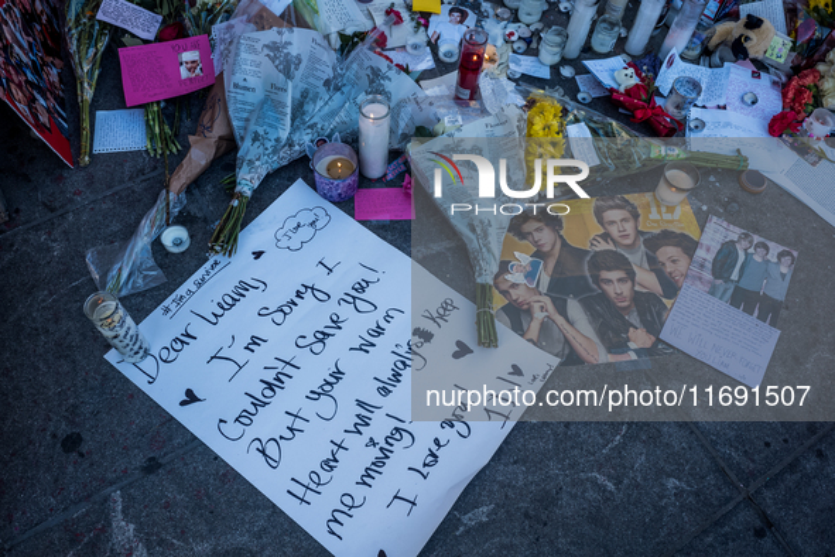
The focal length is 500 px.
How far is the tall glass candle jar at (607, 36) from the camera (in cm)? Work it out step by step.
Endpoints: (612, 17), (597, 53)
Real size ≈ 12.0 cm
Size in pixels = sqrt((612 - 597)^2 + (53 - 17)^2) = 39 px
Depth = focal length * real size / size in pixels = 500 * 12.0 / 39 = 153.8 cm
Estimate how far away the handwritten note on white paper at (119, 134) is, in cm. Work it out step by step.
Endpoints: (93, 133), (146, 133)
Real size ≈ 14.0 cm
Size in pixels = 146 - 93 = 53 px
Depth = focal length * real size / size in pixels = 500 * 14.0 / 53 = 132.1 cm
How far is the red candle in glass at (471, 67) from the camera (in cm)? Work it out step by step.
Endpoints: (476, 27), (463, 99)
Real size ≈ 18.5 cm
Size in pixels = sqrt((476 - 463)^2 + (99 - 27)^2) = 73 px
Depth = focal length * real size / size in pixels = 500 * 18.5 / 73 = 126.7 cm
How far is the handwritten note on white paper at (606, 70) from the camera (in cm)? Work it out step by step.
Endpoints: (582, 63), (626, 63)
Real size ≈ 13.2 cm
Size in pixels = 626 - 582 = 44 px
Depth = focal length * real size / size in pixels = 500 * 13.2 / 44 = 150.0 cm
